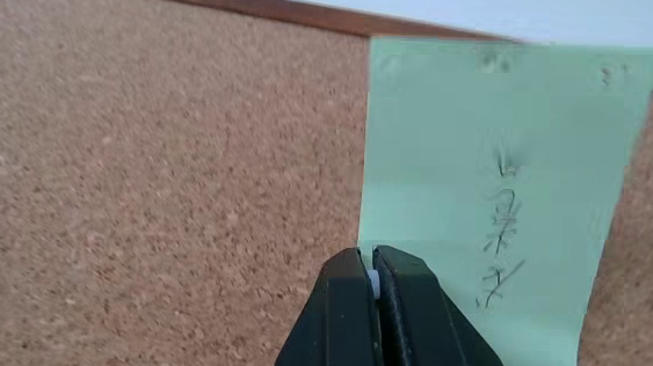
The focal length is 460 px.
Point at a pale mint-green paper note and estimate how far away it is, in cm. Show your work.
Position in the image: (501, 143)
Opposite edges: (361, 218), (606, 233)
Size in the image = √((606 - 361)² + (233 - 218)²) = 245 px
Actual size ≈ 5.1 cm
Distance from the camera = focal length · actual size / size in the image = 460 · 5.1 / 245 = 9.6 cm
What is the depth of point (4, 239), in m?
0.130
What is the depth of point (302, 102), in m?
0.166
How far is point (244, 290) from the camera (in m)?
0.115
